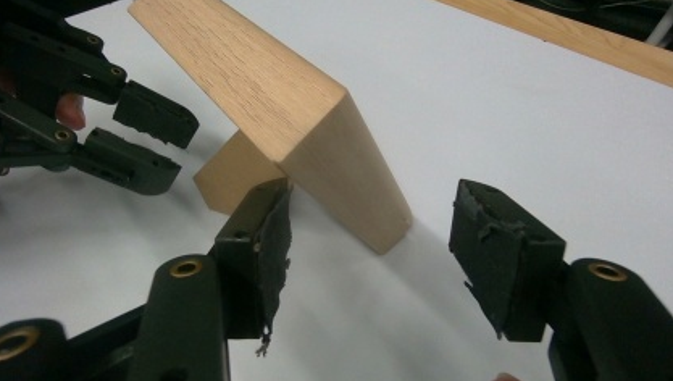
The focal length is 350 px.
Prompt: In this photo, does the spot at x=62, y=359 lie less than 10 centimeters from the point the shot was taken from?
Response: Yep.

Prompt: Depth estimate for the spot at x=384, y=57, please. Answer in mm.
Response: 315 millimeters.

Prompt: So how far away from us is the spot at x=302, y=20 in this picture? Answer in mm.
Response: 363 millimeters.

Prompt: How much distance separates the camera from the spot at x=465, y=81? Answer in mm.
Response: 288 millimeters.

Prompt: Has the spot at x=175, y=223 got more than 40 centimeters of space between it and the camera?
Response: Nope.

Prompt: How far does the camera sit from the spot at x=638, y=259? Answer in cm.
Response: 18.8 centimeters.

